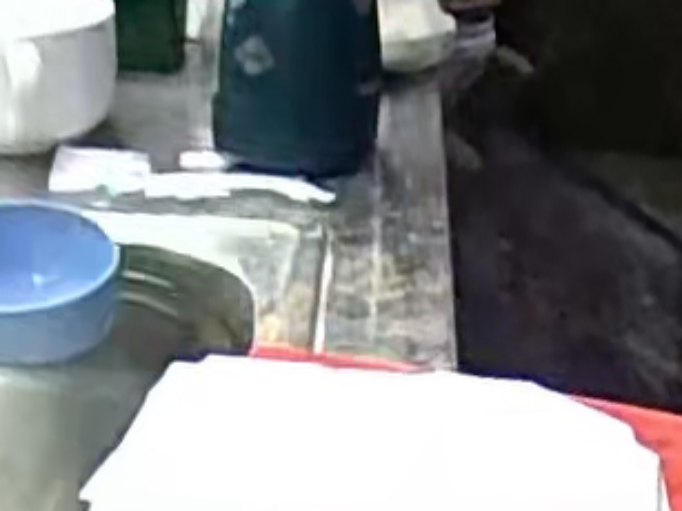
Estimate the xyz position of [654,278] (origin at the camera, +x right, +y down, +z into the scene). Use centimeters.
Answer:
(57.0, 4.2, 260.9)

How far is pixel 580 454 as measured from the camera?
25.53 inches

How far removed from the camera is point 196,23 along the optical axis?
1175mm

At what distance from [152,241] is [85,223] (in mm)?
47

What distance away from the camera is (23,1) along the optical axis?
3.260 feet

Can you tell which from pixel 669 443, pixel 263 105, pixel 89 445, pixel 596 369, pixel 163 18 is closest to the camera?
pixel 669 443

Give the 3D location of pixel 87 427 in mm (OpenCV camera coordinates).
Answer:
(-136, 92, 766)

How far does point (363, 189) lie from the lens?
931 mm

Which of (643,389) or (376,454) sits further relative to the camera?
(643,389)

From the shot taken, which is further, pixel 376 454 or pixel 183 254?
pixel 183 254

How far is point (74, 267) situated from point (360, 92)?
261 millimetres

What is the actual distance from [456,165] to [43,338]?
1177 mm

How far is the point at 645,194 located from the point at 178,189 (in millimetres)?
2035

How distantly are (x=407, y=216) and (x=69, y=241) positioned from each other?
208mm

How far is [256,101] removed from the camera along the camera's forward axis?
3.051 feet

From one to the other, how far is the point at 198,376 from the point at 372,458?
0.091 m

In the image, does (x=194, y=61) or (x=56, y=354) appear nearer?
(x=56, y=354)

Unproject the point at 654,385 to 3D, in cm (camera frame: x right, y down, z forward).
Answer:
(47.8, 19.8, 218.6)

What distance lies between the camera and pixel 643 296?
99.95 inches

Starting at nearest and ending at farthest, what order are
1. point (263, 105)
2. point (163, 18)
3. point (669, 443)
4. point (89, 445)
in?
point (669, 443) → point (89, 445) → point (263, 105) → point (163, 18)

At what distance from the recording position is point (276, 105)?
92.9cm

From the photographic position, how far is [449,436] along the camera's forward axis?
0.668 m

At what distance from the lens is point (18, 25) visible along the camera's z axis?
39.42 inches
